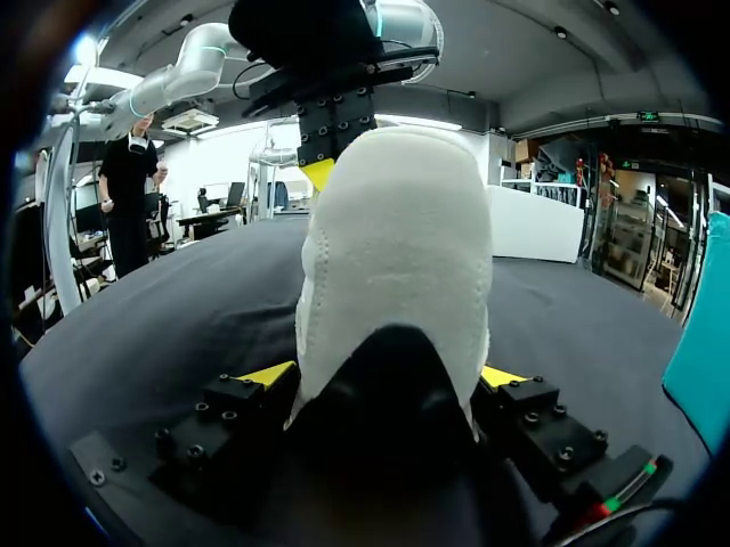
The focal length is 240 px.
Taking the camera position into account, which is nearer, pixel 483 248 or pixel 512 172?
pixel 483 248

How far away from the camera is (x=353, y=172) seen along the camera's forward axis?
0.244 ft

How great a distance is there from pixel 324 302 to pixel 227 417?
5.1 centimetres

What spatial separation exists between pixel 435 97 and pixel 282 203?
12.155 feet

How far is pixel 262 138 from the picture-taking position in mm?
1582

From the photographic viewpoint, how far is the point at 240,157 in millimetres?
4034

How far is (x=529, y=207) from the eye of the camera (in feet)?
1.342

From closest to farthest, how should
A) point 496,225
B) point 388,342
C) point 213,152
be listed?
point 388,342 < point 496,225 < point 213,152

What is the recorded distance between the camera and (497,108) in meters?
3.816

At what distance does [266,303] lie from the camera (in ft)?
0.687

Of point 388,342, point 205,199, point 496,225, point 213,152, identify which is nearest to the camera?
point 388,342

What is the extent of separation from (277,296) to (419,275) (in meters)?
0.192

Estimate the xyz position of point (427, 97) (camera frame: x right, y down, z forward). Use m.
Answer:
(0.918, -3.722, 3.762)

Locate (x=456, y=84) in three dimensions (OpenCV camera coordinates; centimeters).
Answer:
(147.1, -384.9, 336.7)

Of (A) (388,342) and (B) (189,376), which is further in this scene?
(B) (189,376)

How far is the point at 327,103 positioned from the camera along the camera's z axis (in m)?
0.111

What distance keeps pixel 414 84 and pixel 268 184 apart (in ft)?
12.766

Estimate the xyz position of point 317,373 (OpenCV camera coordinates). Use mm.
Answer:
(-23, 33, 78)

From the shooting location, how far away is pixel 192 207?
4037mm

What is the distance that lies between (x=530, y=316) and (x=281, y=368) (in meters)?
0.228

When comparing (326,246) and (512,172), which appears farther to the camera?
(512,172)

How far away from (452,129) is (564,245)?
491.7cm

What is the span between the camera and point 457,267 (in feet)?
0.235
